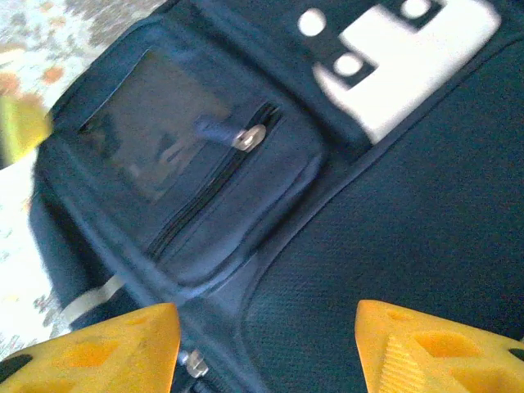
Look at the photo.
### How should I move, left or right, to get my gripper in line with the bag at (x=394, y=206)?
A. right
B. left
A. right

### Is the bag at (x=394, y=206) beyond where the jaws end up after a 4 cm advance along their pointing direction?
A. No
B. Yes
B. Yes

